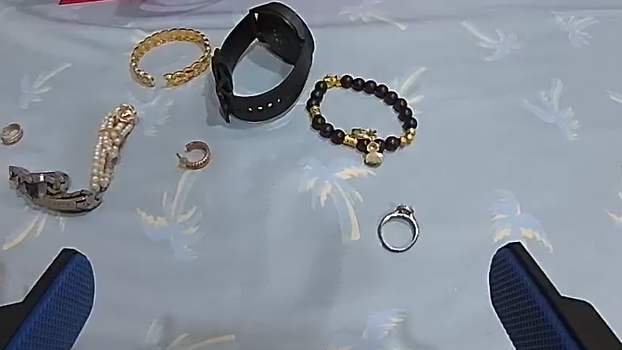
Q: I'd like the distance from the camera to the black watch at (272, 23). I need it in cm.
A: approximately 31.4 cm
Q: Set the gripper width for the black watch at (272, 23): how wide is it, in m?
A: approximately 0.075 m
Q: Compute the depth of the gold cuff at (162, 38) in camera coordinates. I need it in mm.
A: approximately 358 mm
